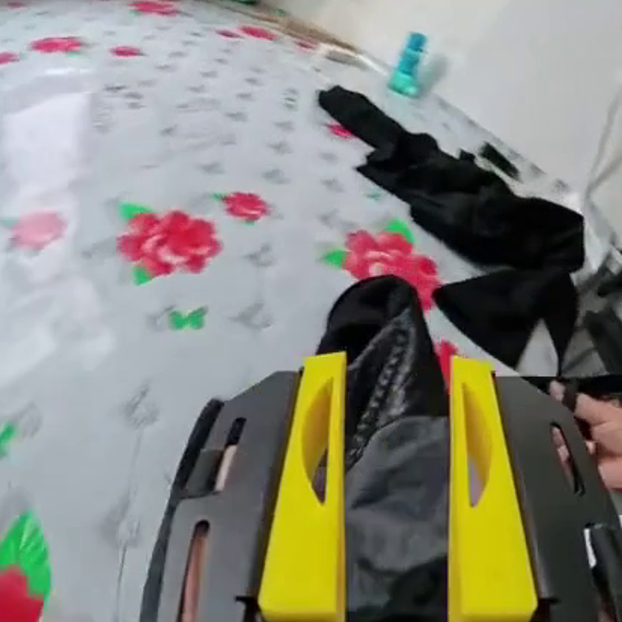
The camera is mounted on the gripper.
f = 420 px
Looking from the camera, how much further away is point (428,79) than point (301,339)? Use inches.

Point (428,79) sits 33.2 inches further back.

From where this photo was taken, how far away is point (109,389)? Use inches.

Approximately 15.8 inches.

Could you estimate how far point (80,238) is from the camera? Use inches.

That's 20.2 inches.

